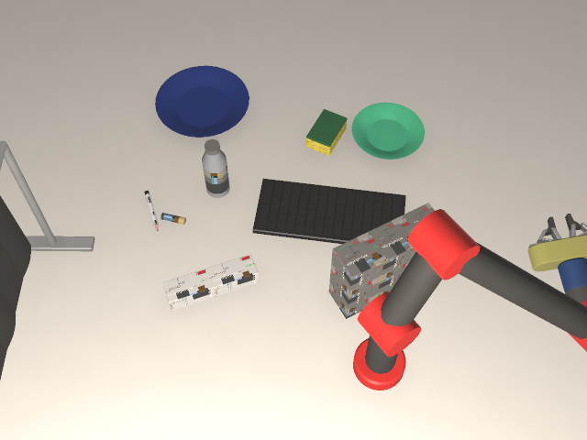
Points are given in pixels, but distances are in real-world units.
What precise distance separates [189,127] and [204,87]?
4.91 inches

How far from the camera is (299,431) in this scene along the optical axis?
4.425 feet

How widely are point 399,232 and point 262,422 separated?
0.413 m

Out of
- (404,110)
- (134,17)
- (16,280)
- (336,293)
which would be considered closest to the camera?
(16,280)

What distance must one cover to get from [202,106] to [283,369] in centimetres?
65.1

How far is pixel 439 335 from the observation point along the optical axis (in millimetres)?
1446

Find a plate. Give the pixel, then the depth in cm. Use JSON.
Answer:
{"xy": [388, 130], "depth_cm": 170.2}

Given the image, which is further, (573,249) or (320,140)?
(320,140)

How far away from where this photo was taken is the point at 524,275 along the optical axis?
120.5 centimetres

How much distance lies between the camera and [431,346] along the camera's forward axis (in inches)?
56.44

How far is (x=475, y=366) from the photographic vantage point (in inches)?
55.65

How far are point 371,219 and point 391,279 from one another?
18.3 cm

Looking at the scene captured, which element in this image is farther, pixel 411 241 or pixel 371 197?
pixel 371 197

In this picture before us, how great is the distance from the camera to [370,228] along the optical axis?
1.551 m

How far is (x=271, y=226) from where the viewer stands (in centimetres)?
155.3

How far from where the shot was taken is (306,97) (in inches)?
69.20

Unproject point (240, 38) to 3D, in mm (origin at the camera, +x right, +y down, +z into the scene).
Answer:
(-127, -439, 1858)

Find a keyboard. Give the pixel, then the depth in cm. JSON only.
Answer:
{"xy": [322, 211], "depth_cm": 157.3}

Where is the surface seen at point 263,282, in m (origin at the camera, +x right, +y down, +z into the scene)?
(-0.058, 0.123, 1.505)
